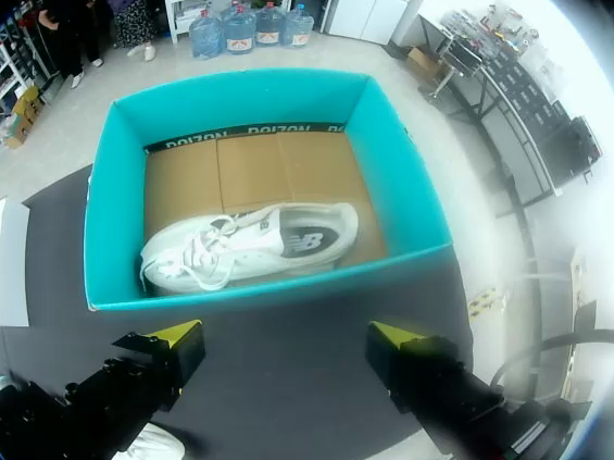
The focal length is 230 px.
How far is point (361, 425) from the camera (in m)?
0.29
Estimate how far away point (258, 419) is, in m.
0.28
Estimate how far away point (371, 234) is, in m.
0.37
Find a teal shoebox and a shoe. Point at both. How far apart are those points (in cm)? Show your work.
Teal shoebox: pixel (202, 108), depth ≈ 29.4 cm
Shoe: pixel (204, 252), depth ≈ 25.3 cm
Difference in the image plane ≈ 22.2 cm
Depth difference = 29.4 - 25.3 = 4.1 cm
Straight-line distance = sqrt(difference in the image plane^2 + depth difference^2) = sqrt(22.2^2 + 4.1^2) = 22.6 cm
